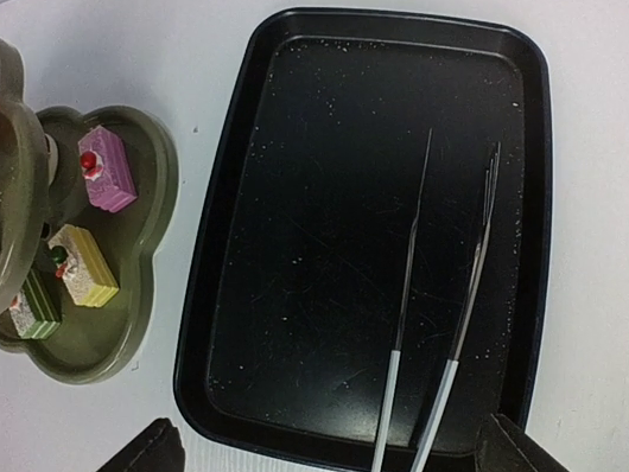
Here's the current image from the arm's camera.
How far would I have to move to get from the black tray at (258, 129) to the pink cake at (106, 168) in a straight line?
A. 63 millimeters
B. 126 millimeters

B

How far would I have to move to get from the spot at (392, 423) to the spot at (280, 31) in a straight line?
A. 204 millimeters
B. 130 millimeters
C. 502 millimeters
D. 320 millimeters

D

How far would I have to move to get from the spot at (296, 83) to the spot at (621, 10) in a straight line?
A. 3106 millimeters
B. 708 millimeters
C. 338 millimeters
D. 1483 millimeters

C

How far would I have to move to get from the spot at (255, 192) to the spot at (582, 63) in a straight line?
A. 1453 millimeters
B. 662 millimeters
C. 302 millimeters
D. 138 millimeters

C

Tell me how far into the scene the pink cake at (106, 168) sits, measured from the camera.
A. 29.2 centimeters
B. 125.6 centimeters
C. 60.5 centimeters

A

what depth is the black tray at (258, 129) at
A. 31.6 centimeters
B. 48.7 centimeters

A

